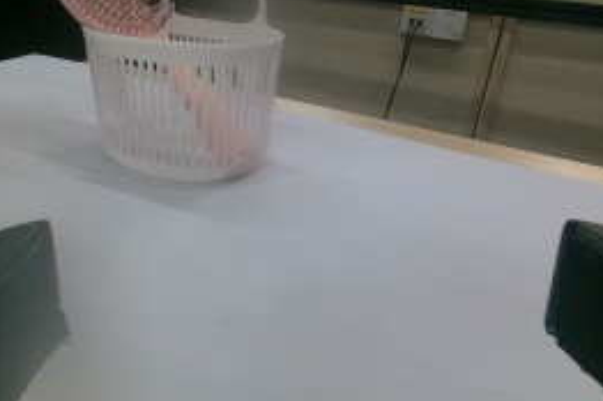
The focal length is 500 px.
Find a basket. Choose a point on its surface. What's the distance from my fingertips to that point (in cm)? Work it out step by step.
Where the fingertips would meet: pixel (296, 231), depth: about 11.2 cm
Basket: pixel (185, 81), depth: about 30.4 cm
Ahead = object depth - fingertip depth = 30.4 - 11.2 = 19.2 cm
Right of the fingertips: about -5.2 cm
Down from the fingertips: about -7.9 cm
Total distance = sqrt(ahead^2 + right^2 + down^2) = sqrt(19.2^2 + (-5.2)^2 + (-7.9)^2) = 21.4 cm
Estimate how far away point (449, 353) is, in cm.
21.2
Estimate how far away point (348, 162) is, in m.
0.384
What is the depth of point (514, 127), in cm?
140.8
